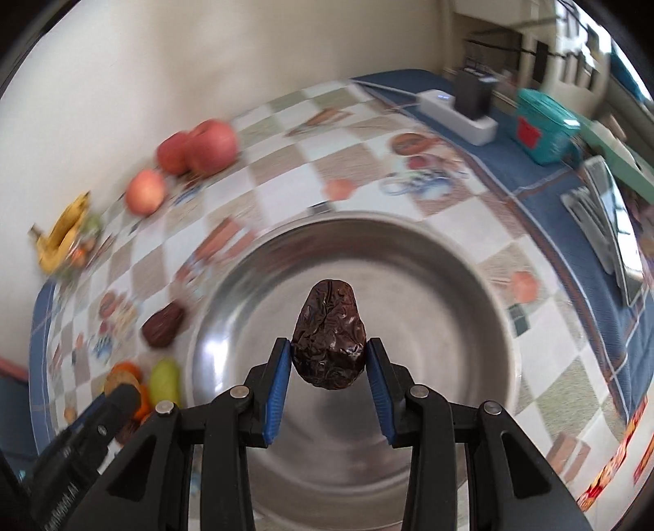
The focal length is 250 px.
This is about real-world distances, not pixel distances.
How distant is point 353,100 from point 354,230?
11.22 inches

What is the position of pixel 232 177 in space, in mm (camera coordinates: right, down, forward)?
(-120, -132, 286)

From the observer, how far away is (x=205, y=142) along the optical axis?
261 mm

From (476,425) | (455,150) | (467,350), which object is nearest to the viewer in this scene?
(476,425)

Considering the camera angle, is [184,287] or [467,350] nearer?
[467,350]

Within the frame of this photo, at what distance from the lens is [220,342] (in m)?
0.186

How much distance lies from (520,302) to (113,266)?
19.70 inches

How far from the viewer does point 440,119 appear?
0.887 feet

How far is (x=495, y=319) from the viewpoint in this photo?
136 millimetres

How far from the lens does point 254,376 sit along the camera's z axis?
0.295 ft

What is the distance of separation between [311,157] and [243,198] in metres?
0.090

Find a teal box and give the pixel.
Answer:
(546, 125)

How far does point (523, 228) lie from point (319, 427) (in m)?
0.250

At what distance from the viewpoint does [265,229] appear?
236mm

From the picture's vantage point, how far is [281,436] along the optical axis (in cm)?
15.9

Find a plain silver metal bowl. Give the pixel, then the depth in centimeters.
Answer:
[470,286], 15.3 centimeters

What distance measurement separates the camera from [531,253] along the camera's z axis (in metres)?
0.172

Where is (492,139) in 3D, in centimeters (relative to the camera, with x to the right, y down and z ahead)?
(22.8, -19.2, 24.6)

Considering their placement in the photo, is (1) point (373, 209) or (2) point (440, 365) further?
(1) point (373, 209)
